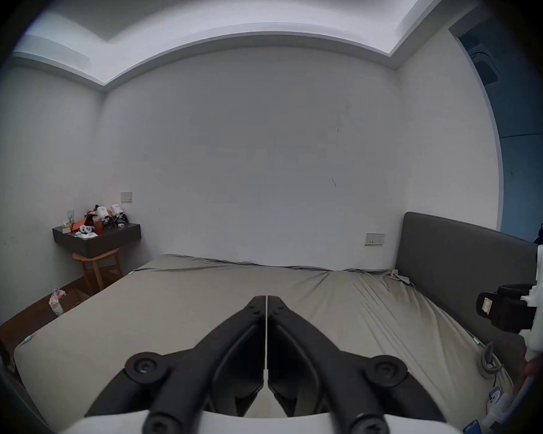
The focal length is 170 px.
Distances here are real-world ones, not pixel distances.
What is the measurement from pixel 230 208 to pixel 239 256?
36.1 cm

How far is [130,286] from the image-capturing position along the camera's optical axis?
2.378 ft

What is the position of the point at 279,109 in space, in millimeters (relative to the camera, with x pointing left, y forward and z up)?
(-63, 1102, 780)

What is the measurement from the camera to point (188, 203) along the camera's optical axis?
4.020 ft

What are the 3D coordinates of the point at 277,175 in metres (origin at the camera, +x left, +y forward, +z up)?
(-0.039, 1.171, 0.282)

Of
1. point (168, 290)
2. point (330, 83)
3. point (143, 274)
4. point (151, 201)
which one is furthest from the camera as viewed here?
point (151, 201)

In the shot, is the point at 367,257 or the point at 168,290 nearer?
the point at 168,290

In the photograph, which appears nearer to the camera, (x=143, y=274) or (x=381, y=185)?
(x=143, y=274)

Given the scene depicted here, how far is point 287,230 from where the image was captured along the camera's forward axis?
121.9 centimetres

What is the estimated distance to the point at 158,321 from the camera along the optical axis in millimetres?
540

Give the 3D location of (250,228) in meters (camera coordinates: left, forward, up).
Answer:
(0.147, 1.229, -0.081)

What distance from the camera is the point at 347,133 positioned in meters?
1.10

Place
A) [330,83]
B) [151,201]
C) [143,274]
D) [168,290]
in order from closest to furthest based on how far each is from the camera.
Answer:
[168,290] < [143,274] < [330,83] < [151,201]

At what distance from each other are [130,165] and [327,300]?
6.158 ft

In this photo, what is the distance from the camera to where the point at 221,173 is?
1185 millimetres

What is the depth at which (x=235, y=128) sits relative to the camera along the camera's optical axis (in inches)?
44.71

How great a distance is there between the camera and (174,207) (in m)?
1.24

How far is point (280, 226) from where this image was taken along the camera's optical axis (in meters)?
1.22

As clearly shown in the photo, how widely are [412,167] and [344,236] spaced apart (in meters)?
0.85

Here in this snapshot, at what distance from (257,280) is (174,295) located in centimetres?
50.5

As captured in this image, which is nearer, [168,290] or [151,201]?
[168,290]

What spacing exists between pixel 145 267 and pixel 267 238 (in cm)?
91.9

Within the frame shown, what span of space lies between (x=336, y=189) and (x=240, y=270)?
878 mm
